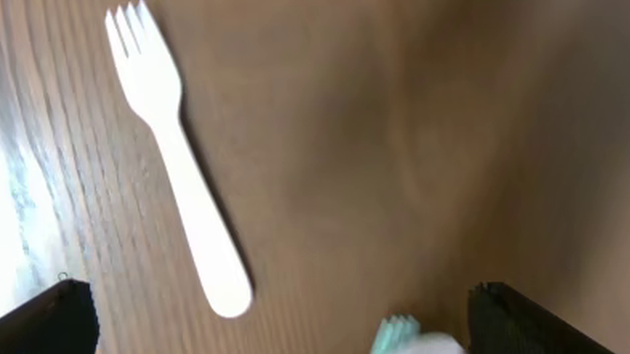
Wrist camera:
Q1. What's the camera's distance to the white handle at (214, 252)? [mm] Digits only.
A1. 268

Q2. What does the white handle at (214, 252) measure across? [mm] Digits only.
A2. 19

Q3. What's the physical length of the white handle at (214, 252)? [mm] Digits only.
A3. 105

